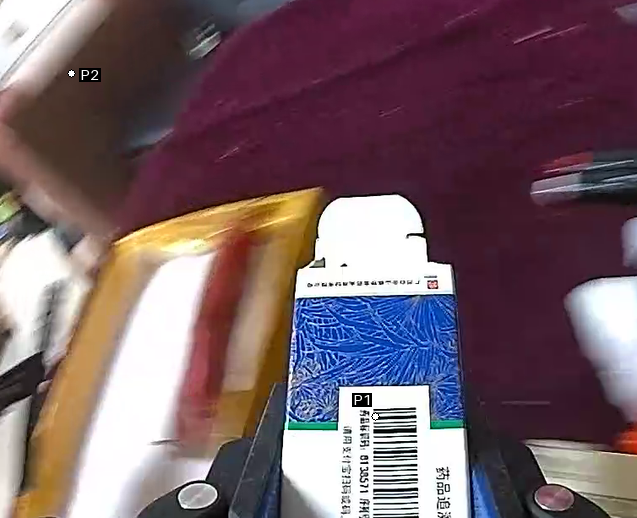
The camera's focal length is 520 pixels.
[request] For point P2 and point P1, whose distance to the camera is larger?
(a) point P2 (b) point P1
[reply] a
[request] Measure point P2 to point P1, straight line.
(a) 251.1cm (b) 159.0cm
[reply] b
